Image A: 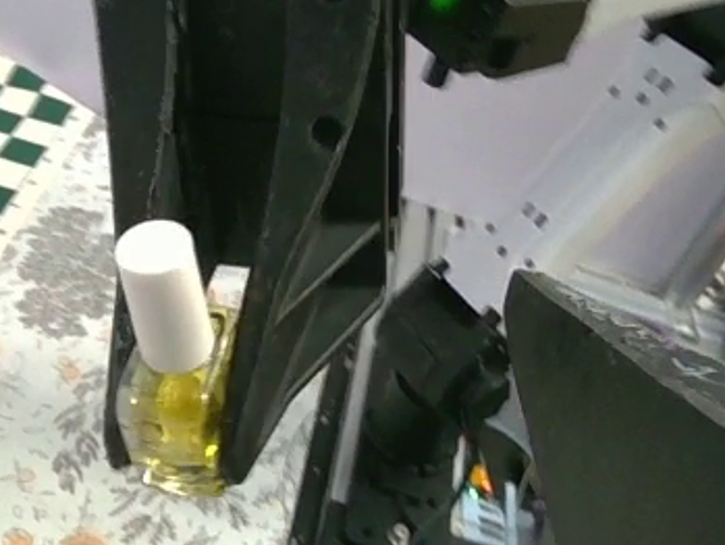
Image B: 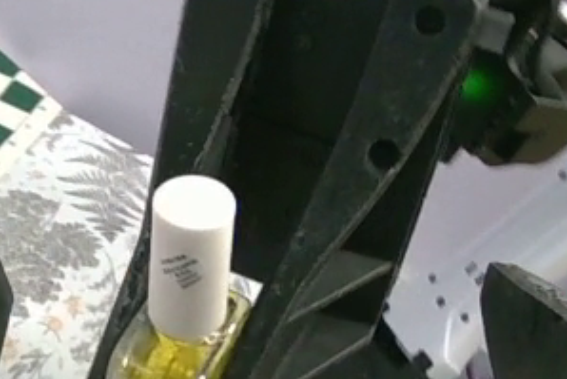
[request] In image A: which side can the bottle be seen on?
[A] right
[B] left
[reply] B
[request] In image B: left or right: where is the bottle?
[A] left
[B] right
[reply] A
